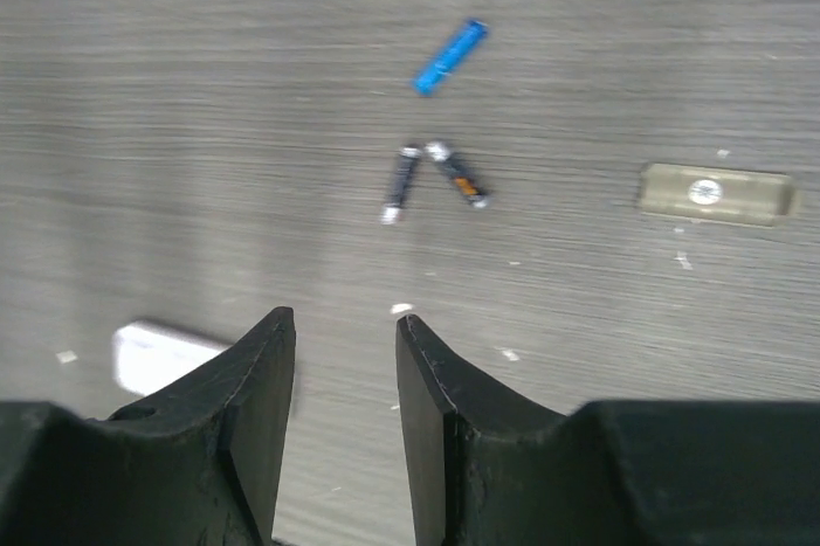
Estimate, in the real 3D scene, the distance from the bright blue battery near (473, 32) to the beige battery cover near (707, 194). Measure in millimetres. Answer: 132 millimetres
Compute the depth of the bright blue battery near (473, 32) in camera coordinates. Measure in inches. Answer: 9.6 inches
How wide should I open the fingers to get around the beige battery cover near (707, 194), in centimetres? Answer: 2.4 centimetres
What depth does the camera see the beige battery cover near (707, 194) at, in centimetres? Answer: 22.9 centimetres
